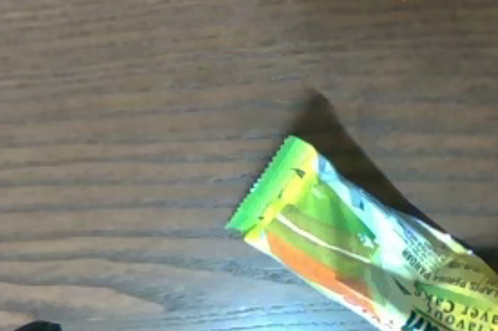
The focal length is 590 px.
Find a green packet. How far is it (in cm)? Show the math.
Pixel: (392, 266)
Edges: (357, 312), (423, 223)
Size in pixels = sqrt((423 - 357)^2 + (312 - 223)^2) = 111 px
Real size ≈ 4.5 cm
Distance from the camera = focal length * real size / size in pixels = 590 * 4.5 / 111 = 23.9 cm
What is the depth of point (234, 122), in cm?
24.8
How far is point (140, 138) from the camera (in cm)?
25.1
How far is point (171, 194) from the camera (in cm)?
25.1
